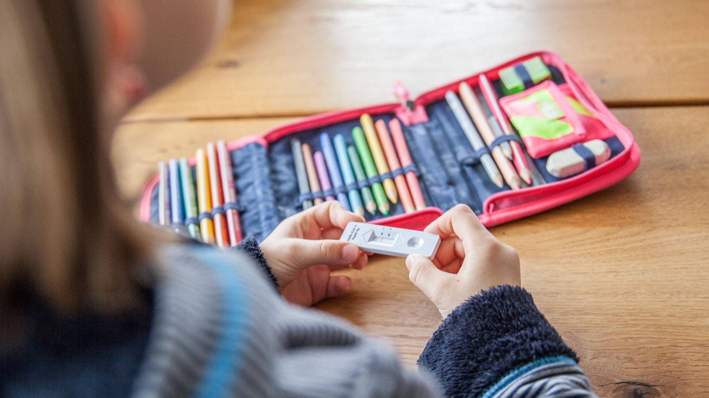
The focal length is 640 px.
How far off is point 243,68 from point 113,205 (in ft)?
2.50

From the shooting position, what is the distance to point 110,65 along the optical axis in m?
0.28

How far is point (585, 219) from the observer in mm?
670

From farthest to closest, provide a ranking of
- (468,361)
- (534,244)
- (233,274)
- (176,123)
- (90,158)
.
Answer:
(176,123), (534,244), (468,361), (233,274), (90,158)

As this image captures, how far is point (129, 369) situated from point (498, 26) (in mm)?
860

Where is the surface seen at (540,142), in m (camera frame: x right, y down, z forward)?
(0.21, -0.06, 0.72)

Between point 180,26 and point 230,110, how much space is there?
0.57 metres

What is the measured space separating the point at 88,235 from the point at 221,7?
0.19 m

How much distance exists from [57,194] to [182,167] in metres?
0.57

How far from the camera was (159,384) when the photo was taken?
0.82 ft

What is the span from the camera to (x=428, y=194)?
734mm

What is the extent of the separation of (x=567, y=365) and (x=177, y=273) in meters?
0.33

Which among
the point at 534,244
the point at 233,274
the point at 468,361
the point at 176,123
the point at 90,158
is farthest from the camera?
the point at 176,123

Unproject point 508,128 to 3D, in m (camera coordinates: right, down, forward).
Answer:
(0.18, -0.08, 0.76)

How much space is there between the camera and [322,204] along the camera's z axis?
0.69 m

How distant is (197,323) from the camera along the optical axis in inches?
10.6

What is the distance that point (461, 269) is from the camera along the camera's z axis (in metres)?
0.59

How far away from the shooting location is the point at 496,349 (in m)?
0.50

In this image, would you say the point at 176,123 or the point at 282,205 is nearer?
the point at 282,205

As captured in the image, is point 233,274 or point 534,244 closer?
point 233,274

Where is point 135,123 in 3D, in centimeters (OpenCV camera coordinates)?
(-33, -11, 94)

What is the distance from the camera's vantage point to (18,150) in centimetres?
23

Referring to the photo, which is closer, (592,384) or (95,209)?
(95,209)
